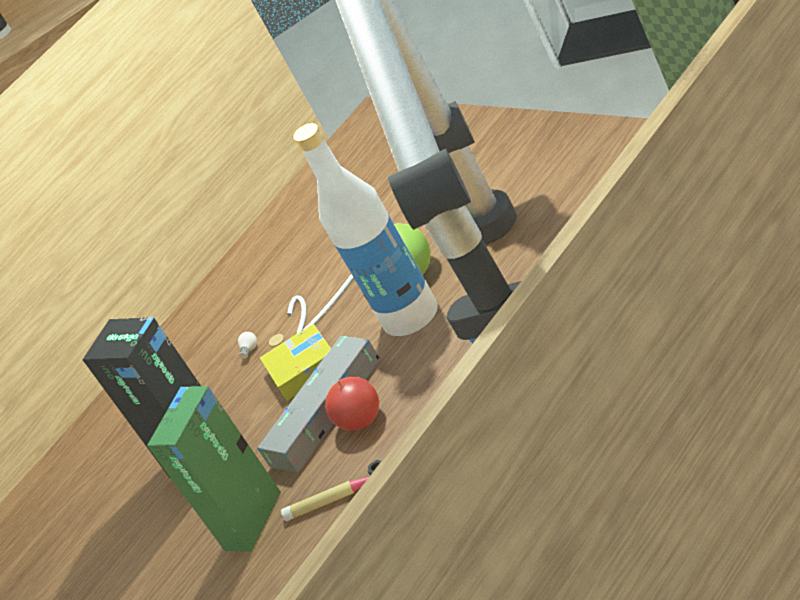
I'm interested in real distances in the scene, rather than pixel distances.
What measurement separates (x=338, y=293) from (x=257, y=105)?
0.535 meters

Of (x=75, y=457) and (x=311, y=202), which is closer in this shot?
(x=75, y=457)

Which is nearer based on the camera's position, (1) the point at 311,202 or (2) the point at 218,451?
(2) the point at 218,451

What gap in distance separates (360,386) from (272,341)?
0.880ft

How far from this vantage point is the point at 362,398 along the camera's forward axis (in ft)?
6.739

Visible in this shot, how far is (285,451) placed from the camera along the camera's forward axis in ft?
6.754

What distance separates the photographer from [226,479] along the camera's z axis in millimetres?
1977

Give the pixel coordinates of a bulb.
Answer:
(246, 344)

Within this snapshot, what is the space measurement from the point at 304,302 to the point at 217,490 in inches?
16.85

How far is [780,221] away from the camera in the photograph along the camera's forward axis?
1923 millimetres

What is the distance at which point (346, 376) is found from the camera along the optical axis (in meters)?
2.128

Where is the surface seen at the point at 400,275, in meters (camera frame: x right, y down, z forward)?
(0.001, -0.030, 2.139)

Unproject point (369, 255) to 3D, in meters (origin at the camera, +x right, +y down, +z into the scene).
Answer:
(-0.037, -0.054, 2.110)

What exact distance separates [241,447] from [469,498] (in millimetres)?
471

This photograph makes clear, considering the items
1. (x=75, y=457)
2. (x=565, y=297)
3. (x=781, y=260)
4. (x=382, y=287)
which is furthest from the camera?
(x=75, y=457)

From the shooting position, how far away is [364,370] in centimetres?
215.2

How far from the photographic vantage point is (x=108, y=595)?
6.756 feet

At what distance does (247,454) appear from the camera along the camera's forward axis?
2013 millimetres

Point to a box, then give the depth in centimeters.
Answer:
[215,468], 196.2 centimeters
